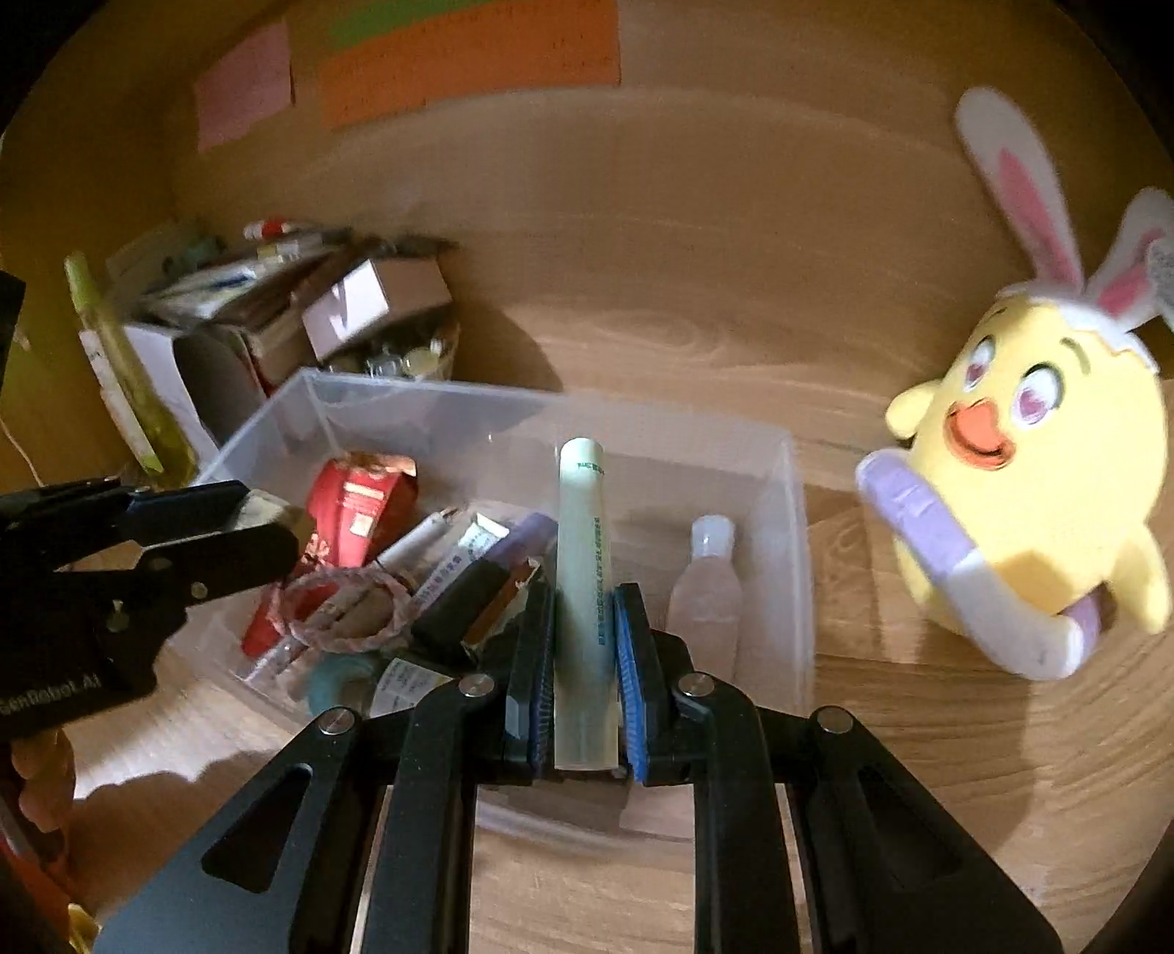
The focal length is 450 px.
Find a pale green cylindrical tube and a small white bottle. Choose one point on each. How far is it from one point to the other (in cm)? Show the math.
Pale green cylindrical tube: pixel (585, 630), depth ≈ 11.0 cm
Small white bottle: pixel (706, 594), depth ≈ 18.8 cm
Gap in the image plane ≈ 5.5 cm
Depth gap = 18.8 - 11.0 = 7.8 cm
Total distance = √(gap in the image plane² + depth gap²) = √(5.5² + 7.8²) = 9.5 cm
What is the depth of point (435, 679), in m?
0.138
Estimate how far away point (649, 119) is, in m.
0.177
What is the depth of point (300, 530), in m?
0.131
